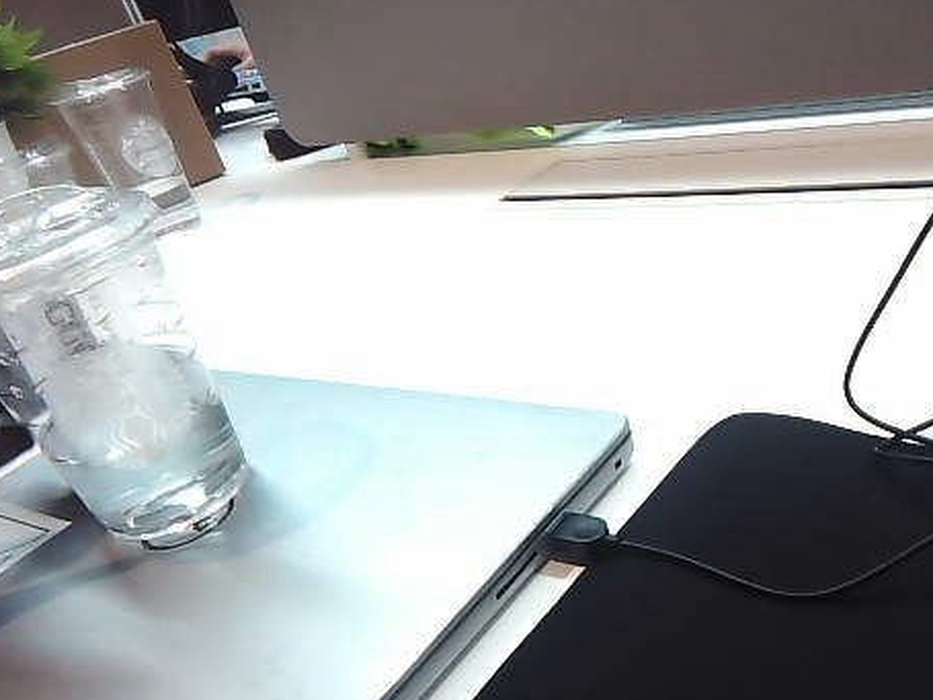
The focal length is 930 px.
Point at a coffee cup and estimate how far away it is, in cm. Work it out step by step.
Position in the image: (115, 370)
Opposite edges: (24, 194), (149, 546)
Span in pixels = √((149 - 24)² + (546 - 194)²) = 374 px
Actual span ≈ 14.8 cm
Distance from the camera = focal length × actual span / span in pixels = 930 × 14.8 / 374 = 36.8 cm
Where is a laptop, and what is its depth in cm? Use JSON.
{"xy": [333, 610], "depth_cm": 32.5}
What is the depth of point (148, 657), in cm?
32.8
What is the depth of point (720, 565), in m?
0.320
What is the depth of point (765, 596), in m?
0.303
